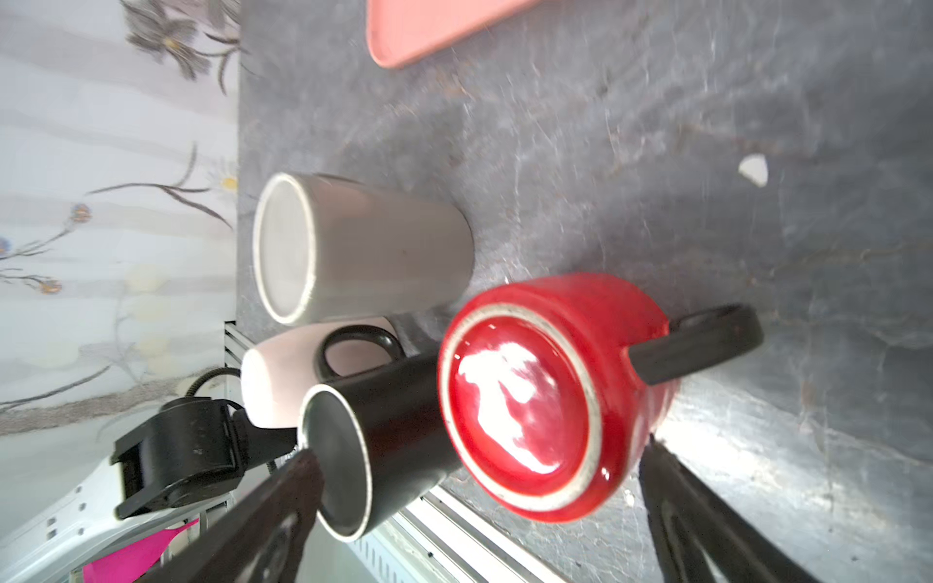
Operator: Working rightmost-first in the camera view, which should be grasped before the other, the red mug @ column 565, row 361 or the white mug @ column 277, row 373?
a) the white mug
b) the red mug
Robot: b
Operator: Camera's-eye view: which sideways move, right or left, would carry the gripper clear of the white mug @ column 277, row 373?
a) right
b) left
Robot: a
Operator: If you ran a tape measure from the lens to each object, which of the white mug @ column 277, row 373 or the red mug @ column 565, row 361 would give the larger reading?
a) the white mug
b) the red mug
Robot: a
